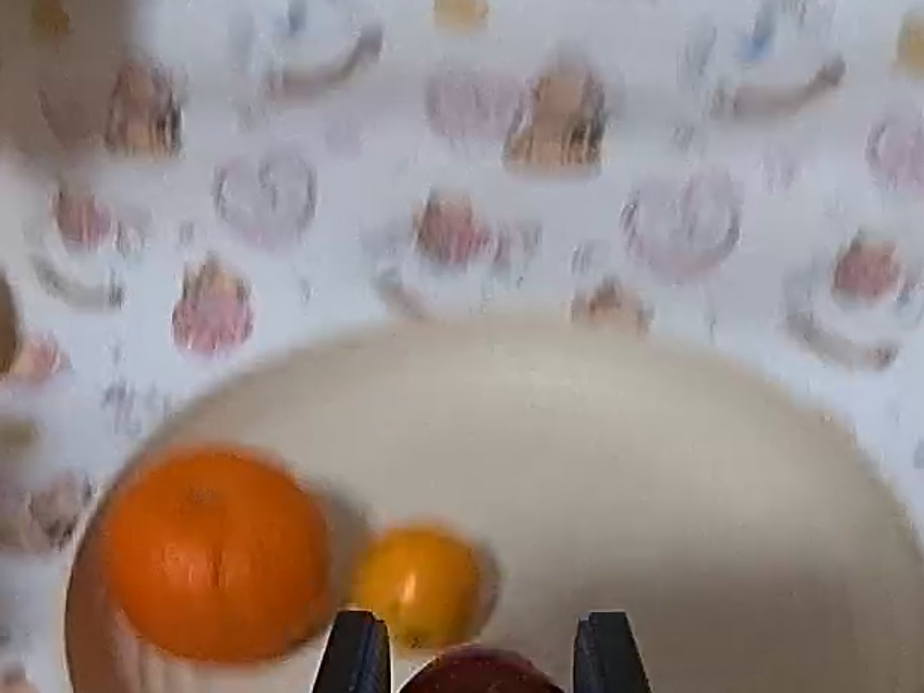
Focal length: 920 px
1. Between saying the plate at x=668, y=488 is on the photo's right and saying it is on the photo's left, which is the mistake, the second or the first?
the second
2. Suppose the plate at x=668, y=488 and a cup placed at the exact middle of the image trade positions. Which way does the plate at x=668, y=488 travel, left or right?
left
